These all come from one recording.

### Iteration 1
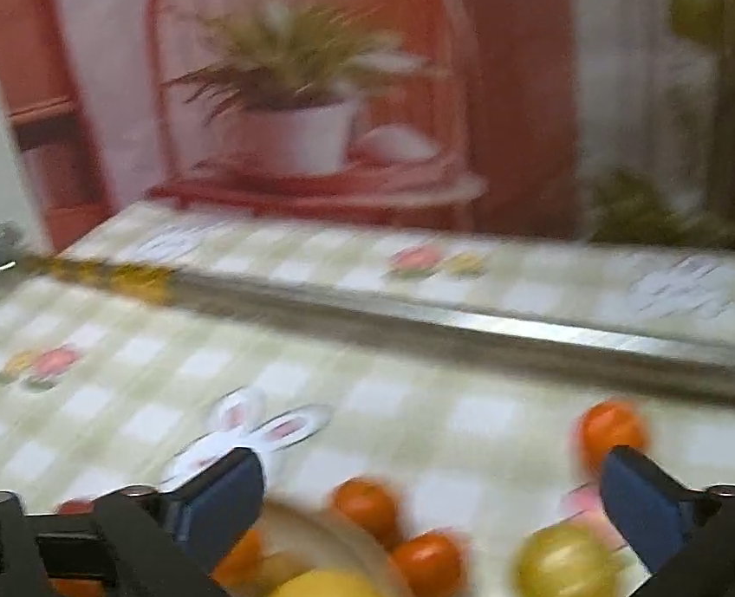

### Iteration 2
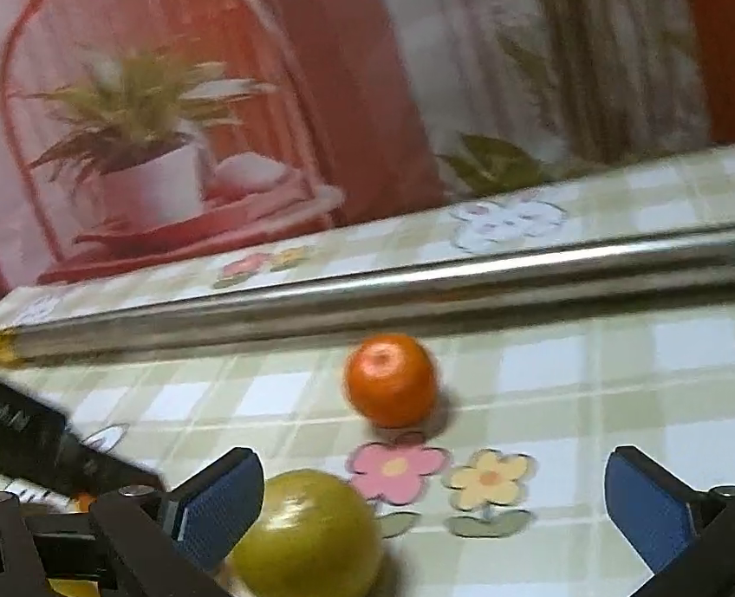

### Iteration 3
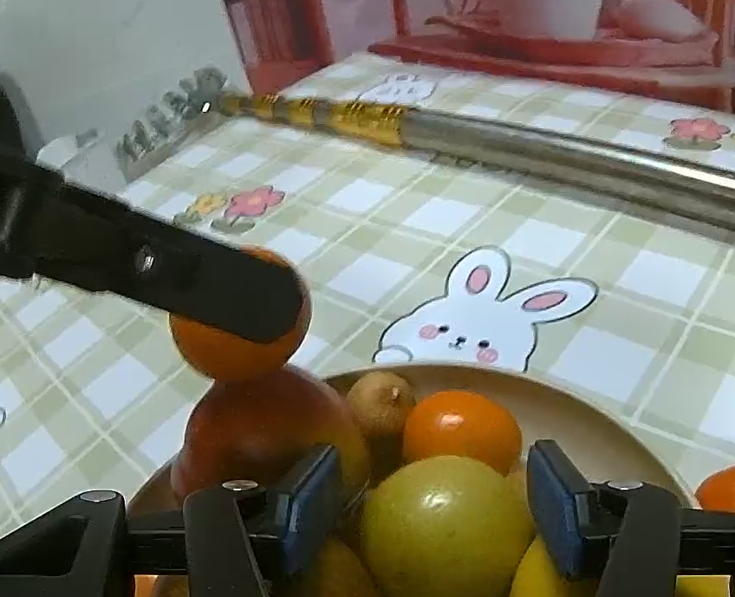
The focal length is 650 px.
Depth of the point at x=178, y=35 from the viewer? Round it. Roughly 132 cm.
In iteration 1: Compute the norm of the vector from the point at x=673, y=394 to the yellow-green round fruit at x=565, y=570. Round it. 16 cm
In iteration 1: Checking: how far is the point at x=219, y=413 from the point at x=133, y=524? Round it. ~33 cm
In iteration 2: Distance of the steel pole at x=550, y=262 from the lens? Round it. The depth is 28 cm.
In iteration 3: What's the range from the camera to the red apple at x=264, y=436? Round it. Depth: 17 cm.
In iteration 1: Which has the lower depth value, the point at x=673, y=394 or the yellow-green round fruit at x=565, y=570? The yellow-green round fruit at x=565, y=570, it seems.
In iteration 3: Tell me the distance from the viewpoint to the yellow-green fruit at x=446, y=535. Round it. That's 13 cm.
